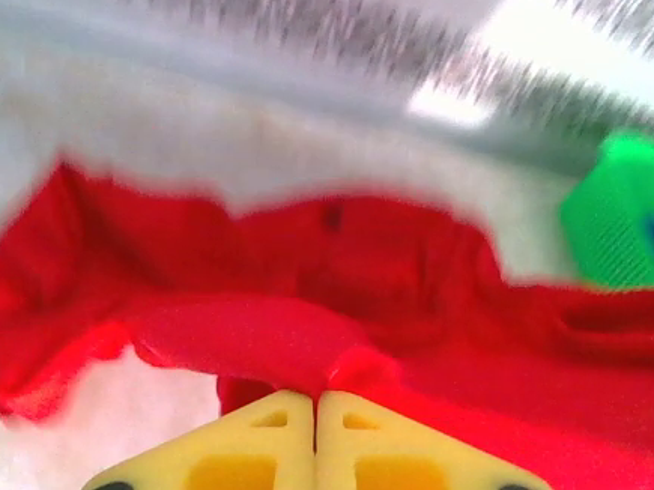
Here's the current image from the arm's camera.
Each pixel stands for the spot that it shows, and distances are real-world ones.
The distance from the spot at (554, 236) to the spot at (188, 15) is 452 millimetres.
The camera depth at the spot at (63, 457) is 326 millimetres.
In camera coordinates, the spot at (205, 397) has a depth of 383 millimetres.
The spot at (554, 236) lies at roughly 667 millimetres from the camera.
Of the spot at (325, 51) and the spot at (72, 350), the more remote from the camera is the spot at (325, 51).
